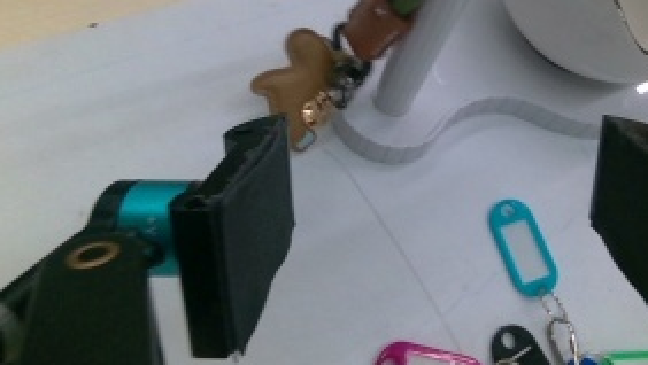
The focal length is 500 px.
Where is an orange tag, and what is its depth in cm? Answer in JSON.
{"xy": [375, 28], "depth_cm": 19.2}
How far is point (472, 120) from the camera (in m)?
0.27
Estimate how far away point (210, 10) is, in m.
0.27
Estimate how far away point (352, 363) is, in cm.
19.9
